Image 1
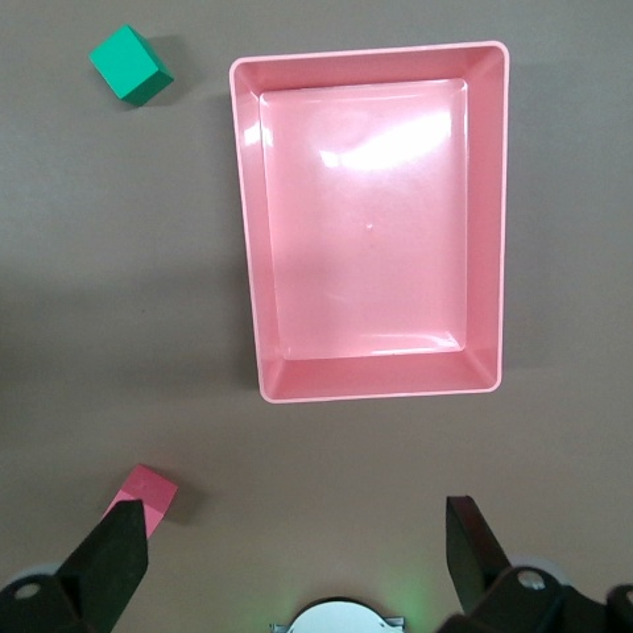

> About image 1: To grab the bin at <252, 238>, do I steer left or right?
Left.
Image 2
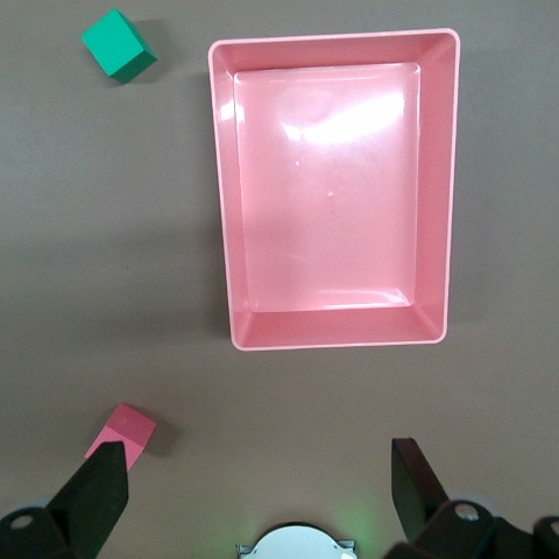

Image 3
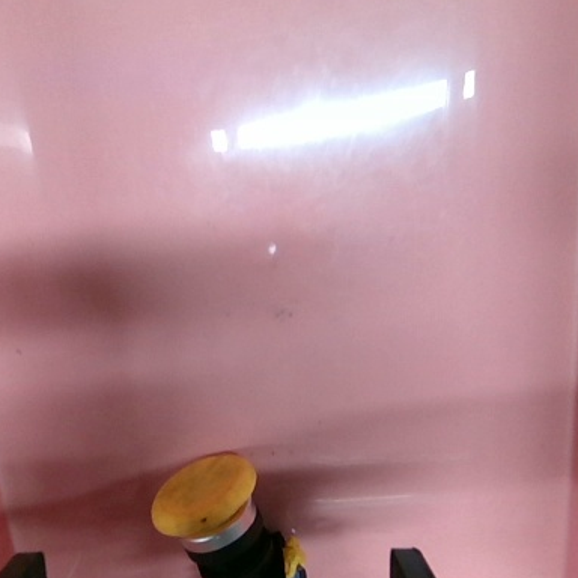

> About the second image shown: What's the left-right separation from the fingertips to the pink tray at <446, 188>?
Right: 7.0 inches.
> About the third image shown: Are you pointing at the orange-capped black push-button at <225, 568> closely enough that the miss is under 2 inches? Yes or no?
Yes.
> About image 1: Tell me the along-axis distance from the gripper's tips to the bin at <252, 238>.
Around 13.5 inches.
